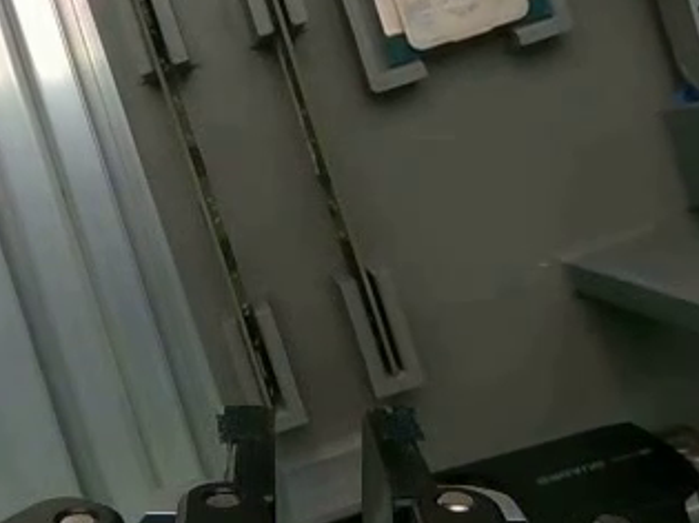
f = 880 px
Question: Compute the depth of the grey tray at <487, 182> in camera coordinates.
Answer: 279 mm

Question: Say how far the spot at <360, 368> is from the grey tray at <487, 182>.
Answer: 70 mm

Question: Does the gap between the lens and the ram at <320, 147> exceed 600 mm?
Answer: No

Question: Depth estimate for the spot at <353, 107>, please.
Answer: 270 mm

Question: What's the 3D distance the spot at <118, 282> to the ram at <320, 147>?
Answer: 78 mm

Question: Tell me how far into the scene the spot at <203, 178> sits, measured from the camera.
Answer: 264 mm

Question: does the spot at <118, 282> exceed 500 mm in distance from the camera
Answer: No

